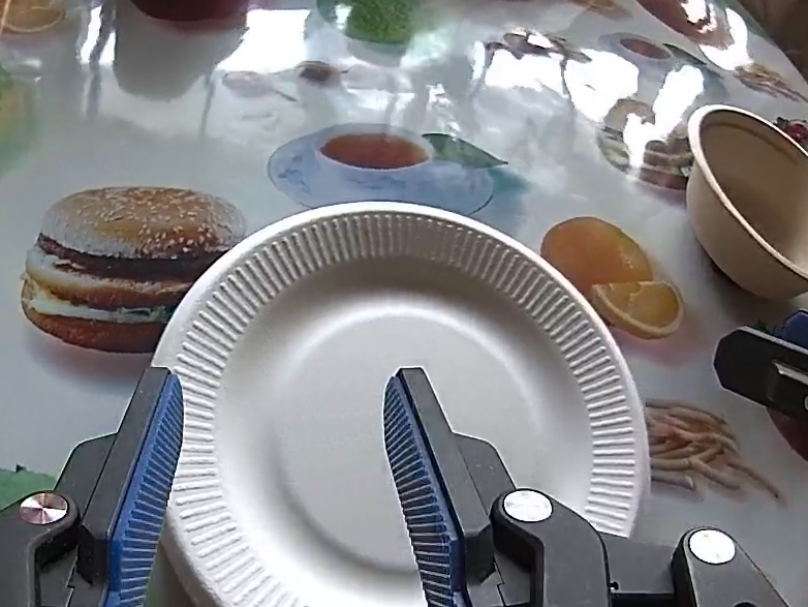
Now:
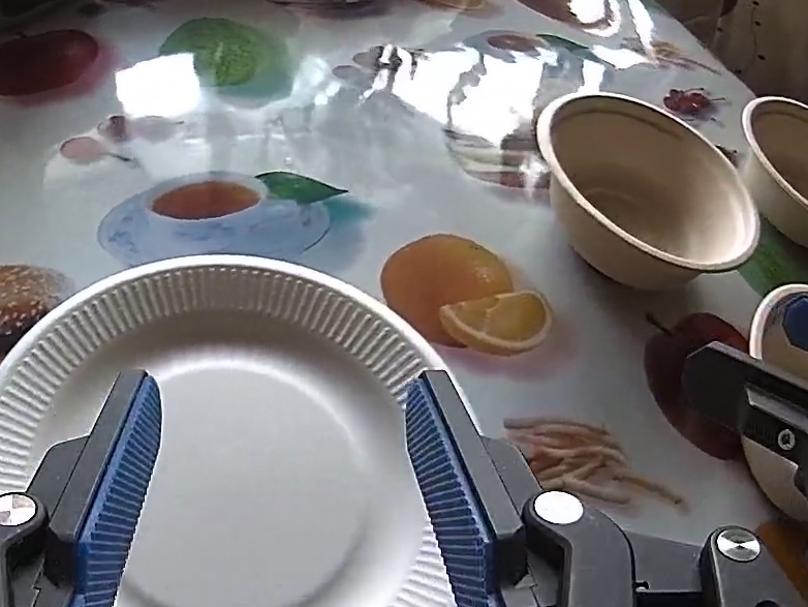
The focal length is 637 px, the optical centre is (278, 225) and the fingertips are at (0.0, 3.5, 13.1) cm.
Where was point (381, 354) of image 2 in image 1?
[559, 320]
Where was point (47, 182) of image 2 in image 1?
[205, 111]
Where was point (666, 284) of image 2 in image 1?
[779, 295]
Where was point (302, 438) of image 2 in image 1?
[481, 391]
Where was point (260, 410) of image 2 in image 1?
[443, 359]
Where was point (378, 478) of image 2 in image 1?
[552, 436]
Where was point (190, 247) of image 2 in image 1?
[367, 194]
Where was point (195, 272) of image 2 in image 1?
[391, 218]
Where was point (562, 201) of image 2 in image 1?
[702, 202]
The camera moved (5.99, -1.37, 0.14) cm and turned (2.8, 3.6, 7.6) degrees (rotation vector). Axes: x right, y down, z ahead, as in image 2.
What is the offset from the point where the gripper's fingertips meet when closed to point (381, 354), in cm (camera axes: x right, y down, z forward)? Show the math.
In image 1: (559, 320)
Lens distortion: too large to triangulate
Depth by eye ≈ 22.9 cm
Right of the camera = (x - centre x) × depth / focal length = (381 - 278) × 22.9 / 637 = 3.7 cm
Down from the camera = (y - centre y) × depth / focal length = (354 - 225) × 22.9 / 637 = 4.6 cm
Offset = (right, down, depth) - fingertips = (3.7, 4.6, 22.9) - (0.0, 3.5, 13.1) = (3.7, 1.1, 9.8) cm
Between the fingers? no
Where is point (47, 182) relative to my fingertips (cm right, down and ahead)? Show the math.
In image 1: (205, 111)
Lens distortion: too large to triangulate
Depth by eye ≈ 31.7 cm
Right of the camera ≈ -12.1 cm
Down from the camera ≈ -2.2 cm
Offset = (right, down, depth) - fingertips = (-12.1, -2.2, 31.7) - (0.0, 3.5, 13.1) = (-12.1, -5.7, 18.6) cm
Between the fingers? no
